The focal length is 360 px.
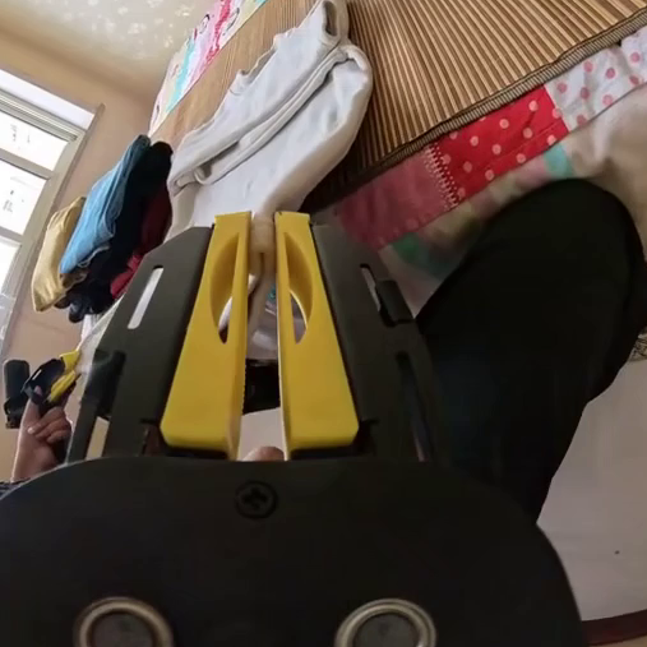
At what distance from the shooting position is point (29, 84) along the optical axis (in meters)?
1.33

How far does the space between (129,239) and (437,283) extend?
70.4cm

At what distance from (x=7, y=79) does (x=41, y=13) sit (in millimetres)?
486

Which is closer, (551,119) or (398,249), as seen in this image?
(551,119)

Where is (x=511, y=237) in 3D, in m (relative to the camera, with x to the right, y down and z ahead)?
(0.154, -0.060, 0.268)

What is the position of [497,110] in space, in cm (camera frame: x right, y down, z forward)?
(15.7, -16.6, 25.2)

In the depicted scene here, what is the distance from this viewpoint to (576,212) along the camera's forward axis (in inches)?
9.09

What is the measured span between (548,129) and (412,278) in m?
0.19

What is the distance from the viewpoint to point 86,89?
5.210ft

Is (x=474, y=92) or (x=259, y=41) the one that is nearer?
(x=474, y=92)

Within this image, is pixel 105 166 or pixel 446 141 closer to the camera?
pixel 446 141

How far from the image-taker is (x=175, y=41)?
1.50 m

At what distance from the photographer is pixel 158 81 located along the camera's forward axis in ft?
5.78

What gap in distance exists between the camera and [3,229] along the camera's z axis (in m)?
1.39

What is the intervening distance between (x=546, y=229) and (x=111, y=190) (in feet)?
2.76

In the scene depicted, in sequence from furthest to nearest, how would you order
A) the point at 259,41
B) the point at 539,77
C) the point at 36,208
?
the point at 36,208 → the point at 259,41 → the point at 539,77

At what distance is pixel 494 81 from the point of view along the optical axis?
0.25 meters

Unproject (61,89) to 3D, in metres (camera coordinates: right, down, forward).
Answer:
(-1.612, -1.371, 1.477)

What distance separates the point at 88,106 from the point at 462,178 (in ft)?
7.81

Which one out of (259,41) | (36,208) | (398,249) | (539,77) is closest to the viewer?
(539,77)

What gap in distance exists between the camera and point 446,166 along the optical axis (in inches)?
11.53

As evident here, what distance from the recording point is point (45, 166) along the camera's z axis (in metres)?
1.60

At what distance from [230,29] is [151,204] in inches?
29.78
